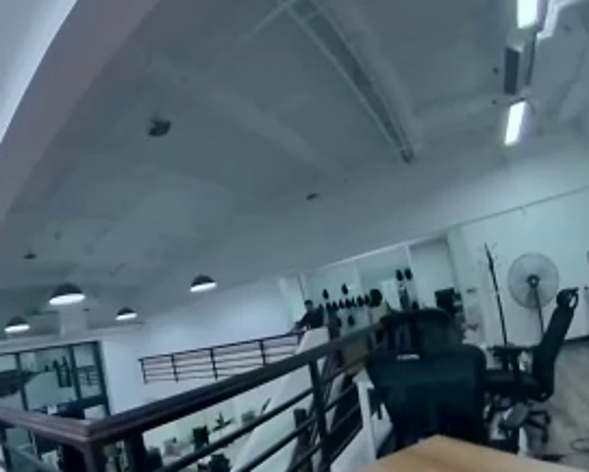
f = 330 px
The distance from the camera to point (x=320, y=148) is 5161 mm.
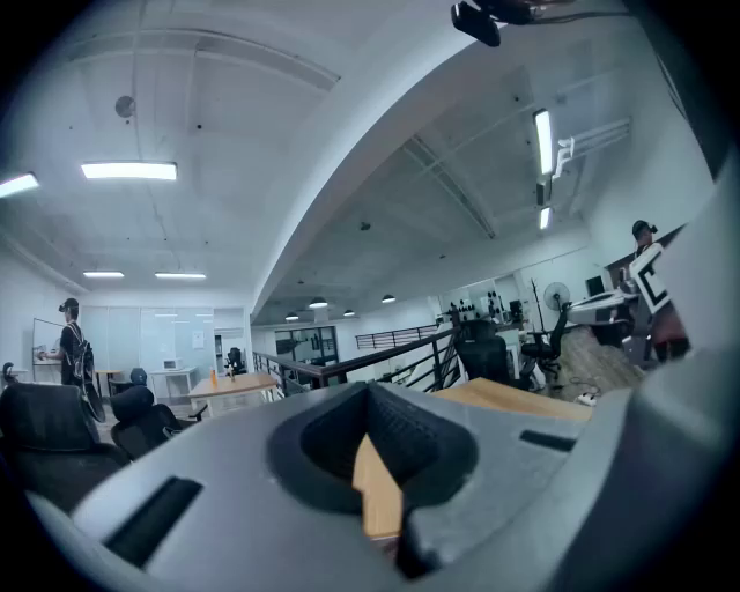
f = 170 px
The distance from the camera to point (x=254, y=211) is 2763 mm.
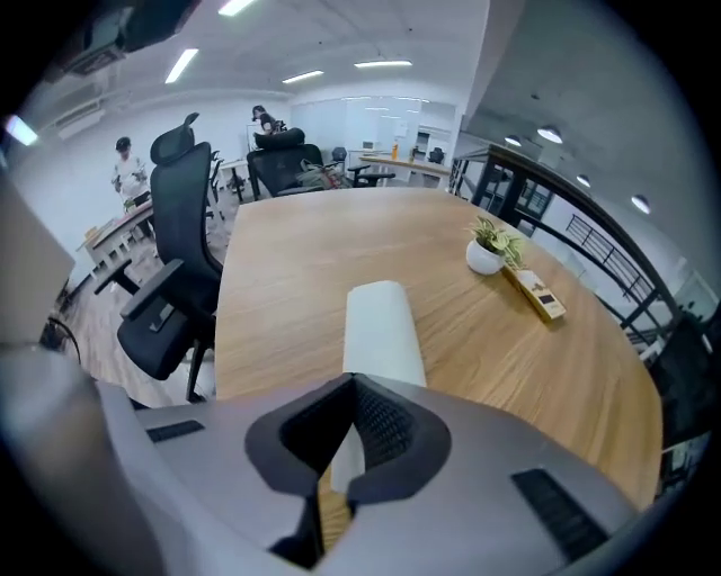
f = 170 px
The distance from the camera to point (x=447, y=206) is 473 mm.
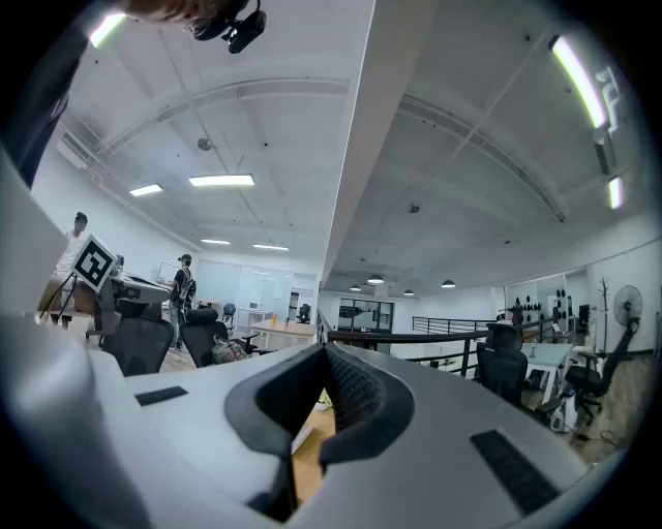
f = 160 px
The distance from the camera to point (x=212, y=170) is 2557 mm.
